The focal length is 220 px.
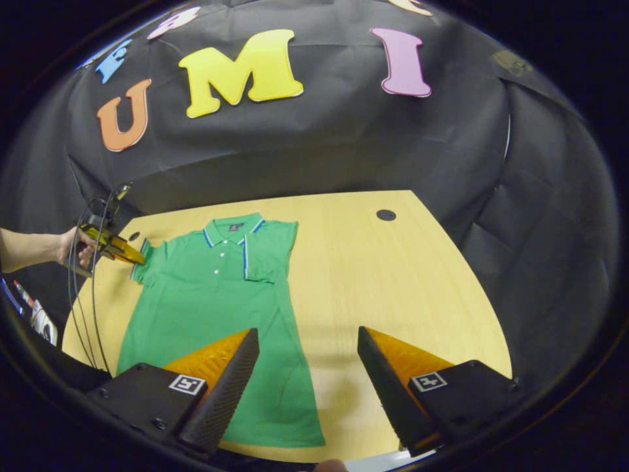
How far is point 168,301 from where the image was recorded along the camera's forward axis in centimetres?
33.6

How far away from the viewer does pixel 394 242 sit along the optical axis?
45.6cm

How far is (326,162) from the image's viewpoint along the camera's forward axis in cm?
58.5

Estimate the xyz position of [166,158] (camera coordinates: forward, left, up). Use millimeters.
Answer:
(519, 477, 292)

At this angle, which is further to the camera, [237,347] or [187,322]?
[187,322]

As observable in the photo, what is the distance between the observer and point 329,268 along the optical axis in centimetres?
40.5

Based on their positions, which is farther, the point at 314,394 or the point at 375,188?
the point at 375,188

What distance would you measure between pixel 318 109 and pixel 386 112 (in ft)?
0.624

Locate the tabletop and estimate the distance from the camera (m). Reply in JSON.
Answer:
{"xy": [386, 214], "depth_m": 0.557}

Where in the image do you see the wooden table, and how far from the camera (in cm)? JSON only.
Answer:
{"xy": [382, 282], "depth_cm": 36.6}

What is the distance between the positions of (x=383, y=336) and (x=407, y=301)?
0.236 m

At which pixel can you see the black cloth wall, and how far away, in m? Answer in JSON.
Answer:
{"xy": [303, 151], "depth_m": 0.555}

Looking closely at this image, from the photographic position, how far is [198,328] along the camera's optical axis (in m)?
0.293

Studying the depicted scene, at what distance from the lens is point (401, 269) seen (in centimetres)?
38.7

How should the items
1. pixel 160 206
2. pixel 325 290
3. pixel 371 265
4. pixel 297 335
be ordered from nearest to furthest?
pixel 297 335 → pixel 325 290 → pixel 371 265 → pixel 160 206

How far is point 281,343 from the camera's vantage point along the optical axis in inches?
10.85

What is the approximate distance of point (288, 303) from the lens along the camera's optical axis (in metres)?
0.336

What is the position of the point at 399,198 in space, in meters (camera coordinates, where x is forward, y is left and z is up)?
(0.626, -0.272, 0.135)

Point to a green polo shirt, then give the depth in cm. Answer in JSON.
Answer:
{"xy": [211, 295], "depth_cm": 35.5}

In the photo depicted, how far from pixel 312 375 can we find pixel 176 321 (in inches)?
10.53

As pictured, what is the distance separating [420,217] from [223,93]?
67.4 cm
